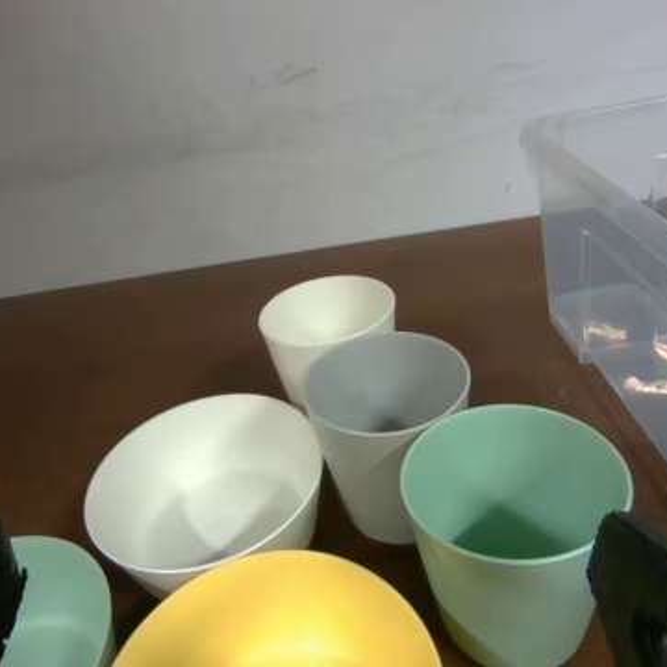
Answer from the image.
Is the mint cup at pixel 514,475 to your left, gripper-wise? (yes/no)
No

Which one, up or down in the camera frame, makes the tool point straight at the yellow bowl at pixel 286,608?
Down

Could you estimate how far the mint cup at pixel 514,475 is from the camera? Give it in centimeters.
25.4 cm

Are my finger tips less than 19 cm off from the white bowl at pixel 208,478? (yes/no)
No

how far is the yellow bowl at pixel 286,608 off the gripper centerline, left or right? Give it in centimeters.
Left: 1.0 cm

